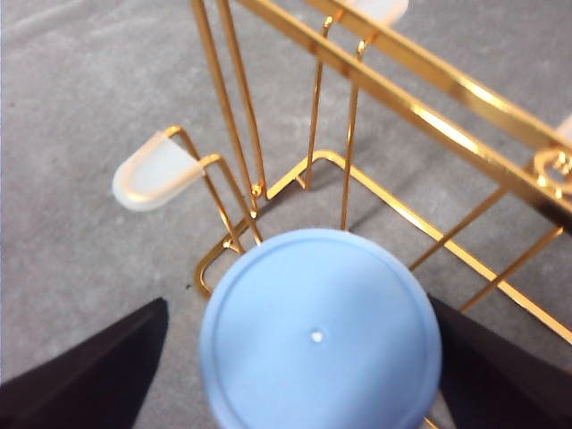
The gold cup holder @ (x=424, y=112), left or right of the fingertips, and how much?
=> Right: 2.7 centimetres.
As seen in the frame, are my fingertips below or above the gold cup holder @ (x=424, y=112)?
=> Below.
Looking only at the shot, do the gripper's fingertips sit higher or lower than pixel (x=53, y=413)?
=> Higher.
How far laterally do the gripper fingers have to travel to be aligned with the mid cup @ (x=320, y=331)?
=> Right: 0.5 centimetres.
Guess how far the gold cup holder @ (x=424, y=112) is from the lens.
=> 8.7 centimetres.
